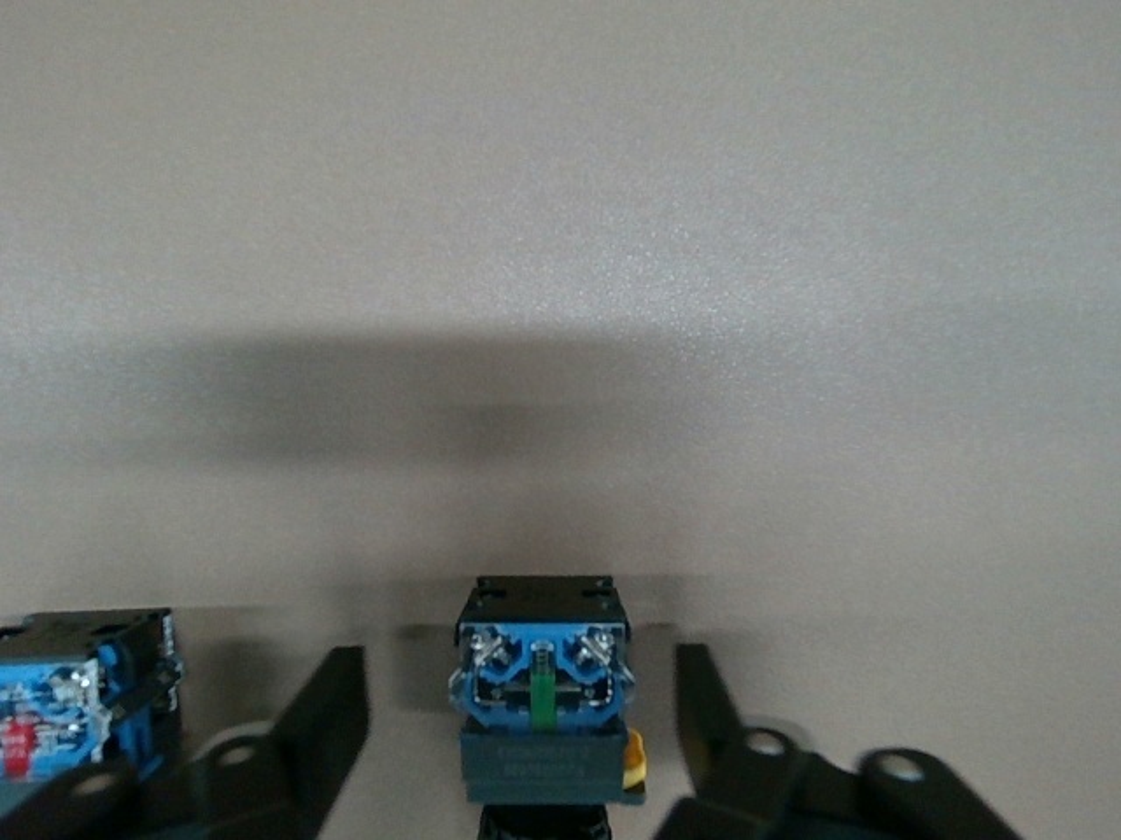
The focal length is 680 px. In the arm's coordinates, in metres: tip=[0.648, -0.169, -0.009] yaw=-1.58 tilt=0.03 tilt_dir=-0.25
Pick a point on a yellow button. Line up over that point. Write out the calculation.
Yellow button: at (634, 760)
Spot straight below the gripper: (520, 669)
Error right in the picture ≈ 0.024 m
Error up in the picture ≈ -0.008 m
Picture right, in the arm's axes = (cos(yaw), sin(yaw)) = (cos(-1.58), sin(-1.58)) = (-0.009, -1.000)
Picture up, in the arm's axes = (-sin(yaw), cos(yaw)) = (1.000, -0.009)
Move = error right · picture right + error up · picture up = 0.024 · (-0.009, -1.000) + (-0.008) · (1.000, -0.009) = (-0.008, -0.024) m
Goal = tip + move = (0.648, -0.169) + (-0.008, -0.024) = (0.640, -0.193) m
Distance to move = √((-0.008)² + (-0.024)²) = 0.025 m
Lined up already (within 0.02 m)? 0.025 ≥ 0.02, so no
